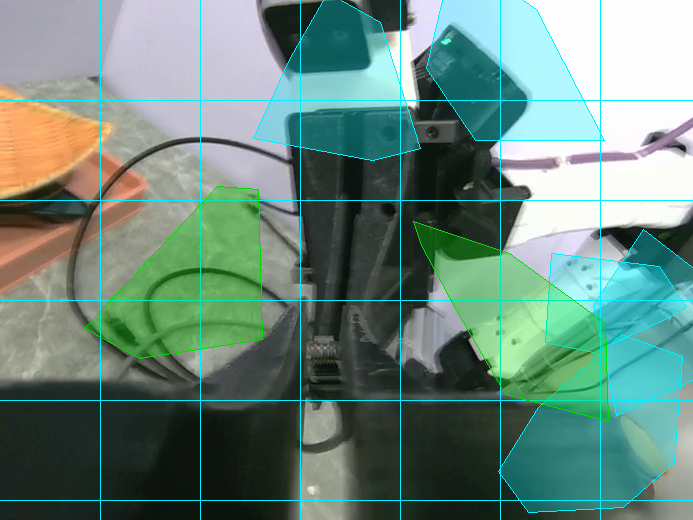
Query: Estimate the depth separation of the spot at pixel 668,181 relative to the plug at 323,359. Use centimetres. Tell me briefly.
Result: 19.8 centimeters farther.
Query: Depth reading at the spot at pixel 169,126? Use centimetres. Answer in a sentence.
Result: I'd say 78.5 centimeters.
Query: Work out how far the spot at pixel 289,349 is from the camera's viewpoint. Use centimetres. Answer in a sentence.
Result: The camera is 10.0 centimeters from the spot at pixel 289,349.
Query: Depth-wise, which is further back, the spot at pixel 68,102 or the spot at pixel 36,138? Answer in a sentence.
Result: The spot at pixel 68,102 is the more distant one.
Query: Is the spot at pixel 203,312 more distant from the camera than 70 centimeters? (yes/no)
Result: No
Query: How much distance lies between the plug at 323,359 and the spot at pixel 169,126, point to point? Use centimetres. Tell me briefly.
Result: Around 76.7 centimeters, point to point.
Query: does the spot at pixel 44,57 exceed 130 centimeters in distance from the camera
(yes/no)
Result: No
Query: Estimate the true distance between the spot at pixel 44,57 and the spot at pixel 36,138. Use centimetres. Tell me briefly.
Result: Approximately 30.3 centimeters.
